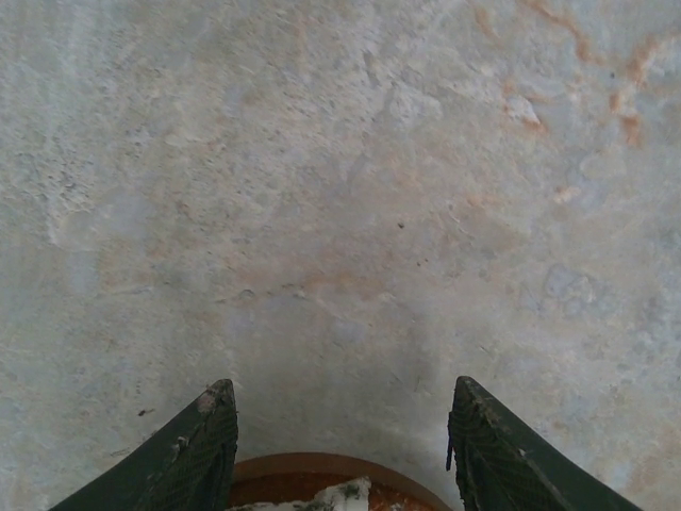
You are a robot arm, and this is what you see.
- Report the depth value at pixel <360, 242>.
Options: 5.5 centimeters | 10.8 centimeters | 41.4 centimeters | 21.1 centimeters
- 10.8 centimeters
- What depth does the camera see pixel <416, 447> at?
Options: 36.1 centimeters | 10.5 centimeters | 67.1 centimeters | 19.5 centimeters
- 10.5 centimeters
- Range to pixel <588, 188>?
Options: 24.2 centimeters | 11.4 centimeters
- 11.4 centimeters
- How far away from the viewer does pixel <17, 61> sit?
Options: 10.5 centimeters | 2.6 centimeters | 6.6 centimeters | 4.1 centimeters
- 10.5 centimeters
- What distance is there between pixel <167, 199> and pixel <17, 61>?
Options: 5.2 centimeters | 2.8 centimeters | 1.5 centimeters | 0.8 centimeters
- 5.2 centimeters
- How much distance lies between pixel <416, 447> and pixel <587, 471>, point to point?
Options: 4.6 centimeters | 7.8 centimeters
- 4.6 centimeters
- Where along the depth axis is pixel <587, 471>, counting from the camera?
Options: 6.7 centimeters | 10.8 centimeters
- 10.8 centimeters
